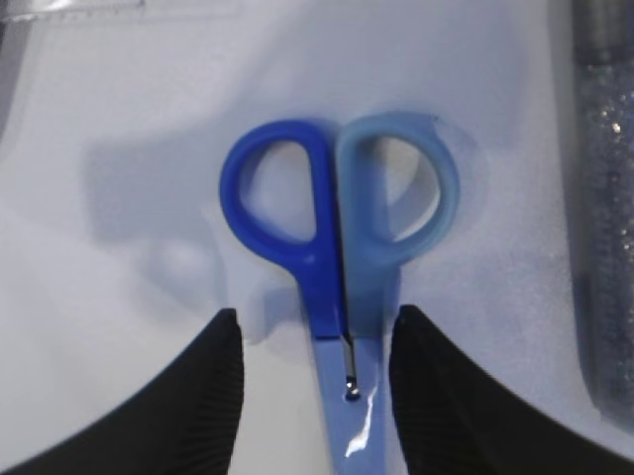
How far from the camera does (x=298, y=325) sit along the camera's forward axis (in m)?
0.130

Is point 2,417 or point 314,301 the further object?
point 2,417

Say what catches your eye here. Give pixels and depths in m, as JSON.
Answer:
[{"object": "silver glitter tube", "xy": [604, 197], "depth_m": 0.101}, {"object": "blue-handled scissors", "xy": [338, 234], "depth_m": 0.113}]

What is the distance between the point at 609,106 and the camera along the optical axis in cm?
9.3

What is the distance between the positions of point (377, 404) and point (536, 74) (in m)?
0.090

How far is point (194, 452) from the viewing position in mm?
77

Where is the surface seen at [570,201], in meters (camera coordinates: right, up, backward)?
(0.057, 0.004, -0.111)

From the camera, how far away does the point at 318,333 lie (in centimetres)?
12.2

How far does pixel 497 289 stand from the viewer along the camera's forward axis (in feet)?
0.398

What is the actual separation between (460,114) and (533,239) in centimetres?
3.6

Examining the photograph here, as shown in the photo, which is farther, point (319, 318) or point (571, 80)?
point (319, 318)

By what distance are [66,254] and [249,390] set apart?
0.202 ft

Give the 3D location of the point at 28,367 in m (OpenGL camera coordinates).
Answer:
(-0.084, -0.043, -0.142)

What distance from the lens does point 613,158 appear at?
9.7 cm

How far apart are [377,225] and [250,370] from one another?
5.7 cm

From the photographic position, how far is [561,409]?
134 mm

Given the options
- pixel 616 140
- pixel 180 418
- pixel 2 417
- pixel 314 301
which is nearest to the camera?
pixel 180 418

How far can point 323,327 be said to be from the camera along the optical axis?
0.397 feet
